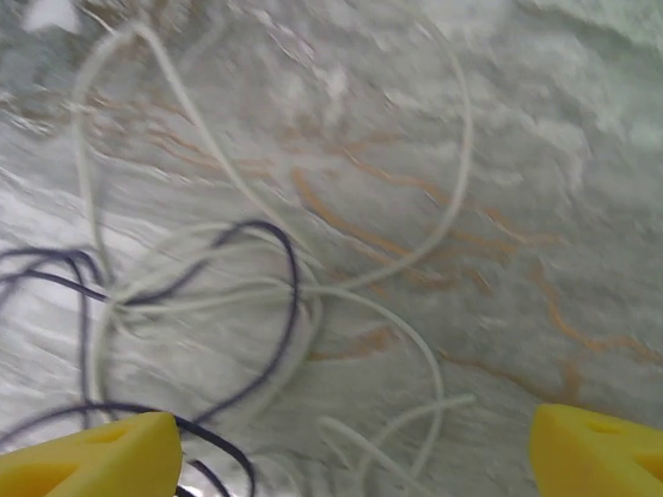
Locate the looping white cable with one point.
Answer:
(467, 126)

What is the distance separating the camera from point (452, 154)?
0.389 feet

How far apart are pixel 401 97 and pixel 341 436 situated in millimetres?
89

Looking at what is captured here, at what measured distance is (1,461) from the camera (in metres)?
0.073

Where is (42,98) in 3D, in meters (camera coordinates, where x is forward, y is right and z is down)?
(0.155, -0.094, -0.049)

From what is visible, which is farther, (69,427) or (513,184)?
(69,427)

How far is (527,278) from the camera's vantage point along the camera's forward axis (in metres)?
0.110

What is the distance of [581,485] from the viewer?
7.3cm

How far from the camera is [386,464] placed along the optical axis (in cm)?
11.3

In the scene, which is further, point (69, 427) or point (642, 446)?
point (69, 427)

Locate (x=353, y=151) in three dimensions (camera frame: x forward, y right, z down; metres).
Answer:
(0.125, 0.006, -0.026)

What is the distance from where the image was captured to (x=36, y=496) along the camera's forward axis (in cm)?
7.4

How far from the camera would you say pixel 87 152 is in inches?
5.80

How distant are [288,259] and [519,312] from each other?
60 mm

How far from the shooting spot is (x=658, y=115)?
0.351ft

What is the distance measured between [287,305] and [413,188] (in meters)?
0.045

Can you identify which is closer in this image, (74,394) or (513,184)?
(513,184)

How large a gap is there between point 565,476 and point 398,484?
45 mm
